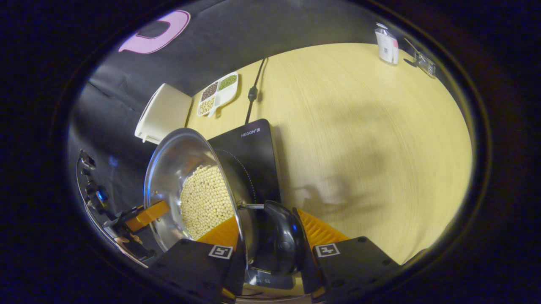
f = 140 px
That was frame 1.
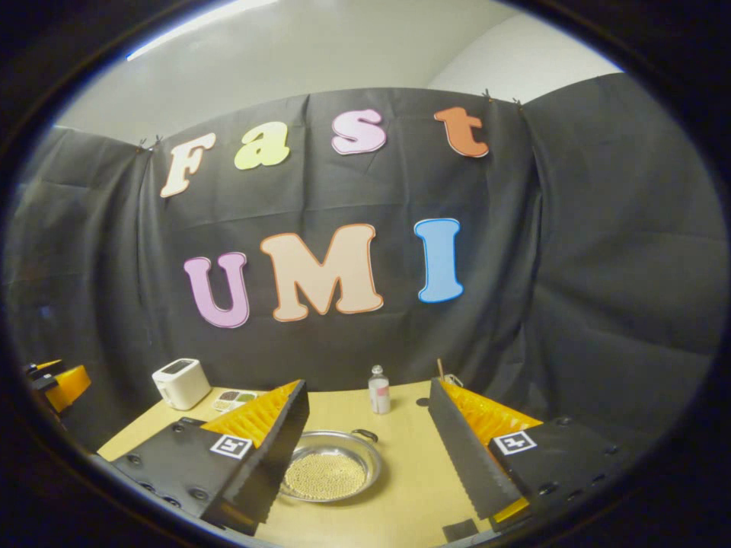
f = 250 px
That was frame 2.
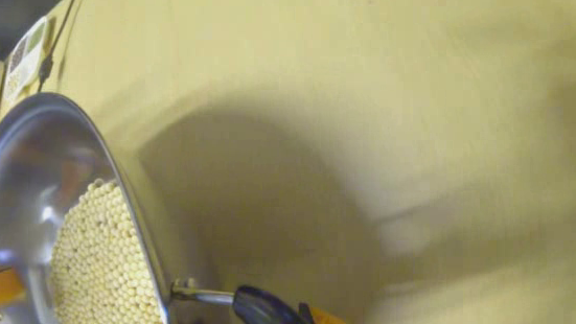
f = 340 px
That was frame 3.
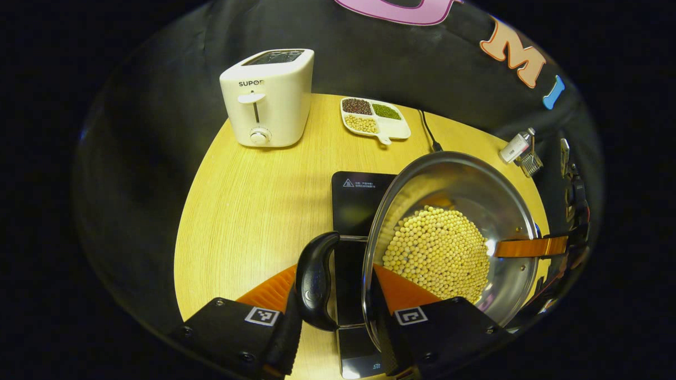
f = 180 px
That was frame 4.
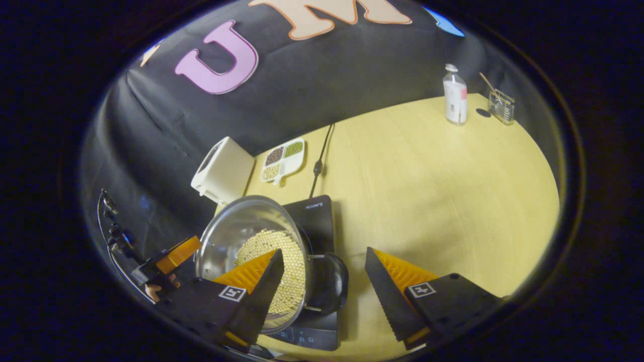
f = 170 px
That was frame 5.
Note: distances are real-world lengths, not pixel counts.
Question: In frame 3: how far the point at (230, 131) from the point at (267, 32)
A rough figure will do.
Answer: Around 8cm, point to point.

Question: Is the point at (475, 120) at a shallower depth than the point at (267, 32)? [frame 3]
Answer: yes

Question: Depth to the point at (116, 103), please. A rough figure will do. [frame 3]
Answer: The depth is 26cm.

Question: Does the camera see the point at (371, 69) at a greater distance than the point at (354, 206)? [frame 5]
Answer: yes

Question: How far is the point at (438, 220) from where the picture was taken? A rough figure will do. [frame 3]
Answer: About 15cm from the camera.

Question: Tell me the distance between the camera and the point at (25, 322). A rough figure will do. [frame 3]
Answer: About 19cm from the camera.

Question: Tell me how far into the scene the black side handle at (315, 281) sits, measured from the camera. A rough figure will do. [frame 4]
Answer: The camera is 10cm from the black side handle at (315, 281).

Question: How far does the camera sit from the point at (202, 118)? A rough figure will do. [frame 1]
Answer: Depth: 31cm.

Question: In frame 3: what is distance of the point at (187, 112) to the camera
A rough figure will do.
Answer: I'd estimate 22cm.

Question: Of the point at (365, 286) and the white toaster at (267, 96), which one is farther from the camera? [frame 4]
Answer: The farther one is the white toaster at (267, 96).

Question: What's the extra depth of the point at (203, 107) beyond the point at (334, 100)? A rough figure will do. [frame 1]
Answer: Close to 12cm.

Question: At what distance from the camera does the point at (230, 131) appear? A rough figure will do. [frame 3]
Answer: Looks like 21cm.

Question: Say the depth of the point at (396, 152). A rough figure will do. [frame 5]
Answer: Its depth is about 29cm.

